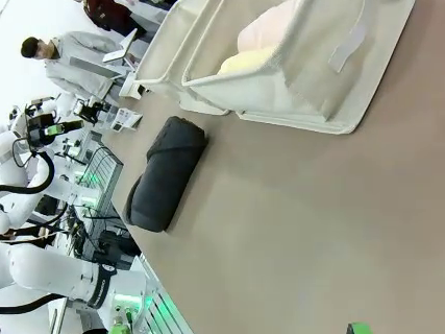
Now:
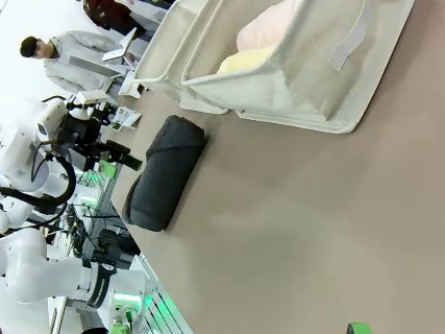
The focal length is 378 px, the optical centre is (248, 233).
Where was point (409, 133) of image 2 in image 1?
[409, 133]
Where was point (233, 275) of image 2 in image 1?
[234, 275]
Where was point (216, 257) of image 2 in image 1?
[216, 257]
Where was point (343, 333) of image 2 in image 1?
[343, 333]
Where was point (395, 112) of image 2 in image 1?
[395, 113]
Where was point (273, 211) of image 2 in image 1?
[273, 212]
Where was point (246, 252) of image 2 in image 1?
[246, 252]
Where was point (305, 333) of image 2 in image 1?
[306, 333]
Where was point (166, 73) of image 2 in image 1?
[166, 74]
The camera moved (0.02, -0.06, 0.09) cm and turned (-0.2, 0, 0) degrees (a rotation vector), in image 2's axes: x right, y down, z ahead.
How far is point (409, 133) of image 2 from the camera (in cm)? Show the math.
Match in image 1: (409, 133)
Lens distortion: too large to triangulate
Depth by eye ≈ 32.7 cm
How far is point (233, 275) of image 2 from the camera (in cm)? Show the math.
Match in image 1: (234, 275)
Lens distortion: small
With the camera's turn undone = (234, 275) rotated by (0.2, 0, 0) degrees = (234, 274)
Disparity in x = 234 - 233 = 1 px, too small to triangulate
Depth by eye ≈ 48.5 cm
